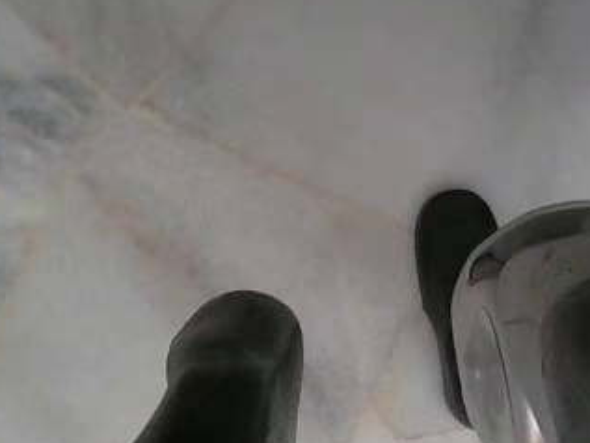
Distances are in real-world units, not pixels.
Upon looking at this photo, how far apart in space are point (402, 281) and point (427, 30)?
190 millimetres

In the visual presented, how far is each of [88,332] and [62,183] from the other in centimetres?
11.6

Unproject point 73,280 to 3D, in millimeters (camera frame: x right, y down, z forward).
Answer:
(-169, 46, 601)

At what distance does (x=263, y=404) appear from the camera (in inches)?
2.93

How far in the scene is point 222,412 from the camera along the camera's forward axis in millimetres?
72

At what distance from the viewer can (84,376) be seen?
1.978 ft

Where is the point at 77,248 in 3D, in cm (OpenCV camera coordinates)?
(-16.6, 2.2, 60.0)

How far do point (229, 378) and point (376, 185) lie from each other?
510 mm

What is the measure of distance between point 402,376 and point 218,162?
21.8cm

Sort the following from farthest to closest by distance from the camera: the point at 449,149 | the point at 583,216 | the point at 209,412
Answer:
the point at 449,149, the point at 583,216, the point at 209,412

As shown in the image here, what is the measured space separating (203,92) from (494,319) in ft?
1.208

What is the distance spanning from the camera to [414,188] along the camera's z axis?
0.578 metres

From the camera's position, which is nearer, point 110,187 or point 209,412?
point 209,412

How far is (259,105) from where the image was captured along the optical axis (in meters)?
0.585

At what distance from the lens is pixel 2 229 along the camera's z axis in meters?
0.604

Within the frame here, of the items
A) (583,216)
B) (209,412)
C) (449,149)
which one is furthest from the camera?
(449,149)

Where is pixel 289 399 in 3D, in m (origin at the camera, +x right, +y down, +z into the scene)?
(-0.001, 0.021, 0.089)

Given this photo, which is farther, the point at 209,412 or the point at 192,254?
the point at 192,254

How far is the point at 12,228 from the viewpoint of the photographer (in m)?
0.604

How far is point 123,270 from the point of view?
597mm

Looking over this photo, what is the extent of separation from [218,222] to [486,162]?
210 millimetres

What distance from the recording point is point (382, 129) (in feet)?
1.899

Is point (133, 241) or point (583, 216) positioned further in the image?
point (133, 241)
